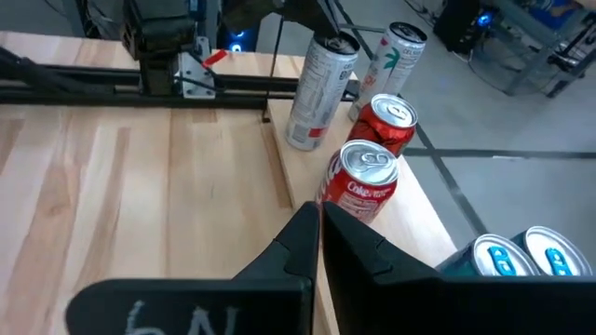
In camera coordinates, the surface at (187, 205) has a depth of 0.388 m.
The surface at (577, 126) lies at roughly 2.644 m from the camera.
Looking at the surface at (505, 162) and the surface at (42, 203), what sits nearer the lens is the surface at (42, 203).
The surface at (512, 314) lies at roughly 0.035 m from the camera.
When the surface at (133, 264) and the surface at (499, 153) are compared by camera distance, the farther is the surface at (499, 153).
